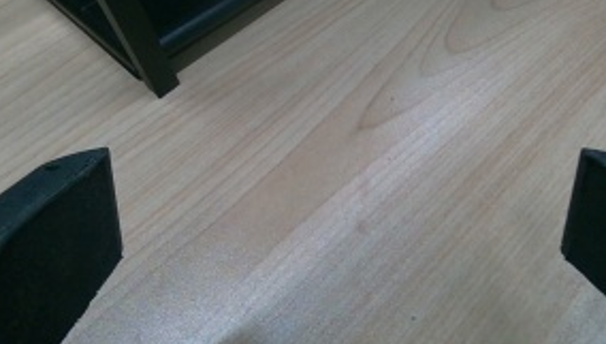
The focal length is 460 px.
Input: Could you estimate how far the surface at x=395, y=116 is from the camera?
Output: ~209 mm
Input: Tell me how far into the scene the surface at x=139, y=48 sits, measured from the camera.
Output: ~213 mm
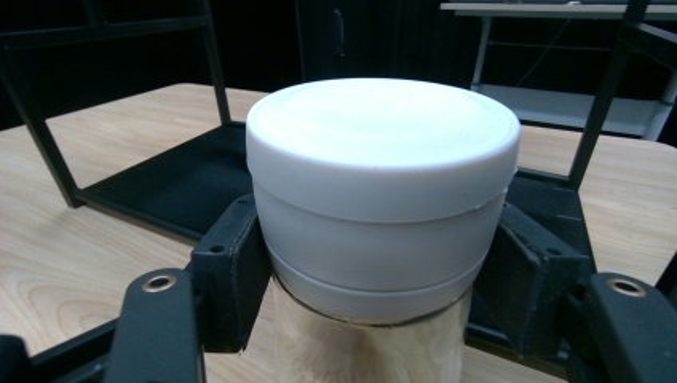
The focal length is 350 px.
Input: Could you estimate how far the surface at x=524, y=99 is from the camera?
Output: ~1569 mm
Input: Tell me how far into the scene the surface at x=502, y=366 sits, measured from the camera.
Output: ~169 mm
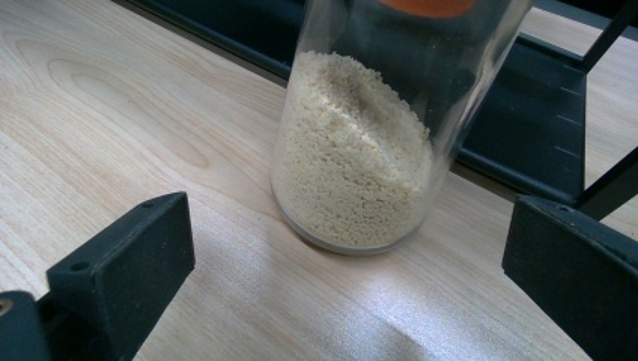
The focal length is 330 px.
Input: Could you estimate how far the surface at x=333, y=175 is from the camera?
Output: ~142 mm
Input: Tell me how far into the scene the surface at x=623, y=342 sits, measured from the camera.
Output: ~64 mm
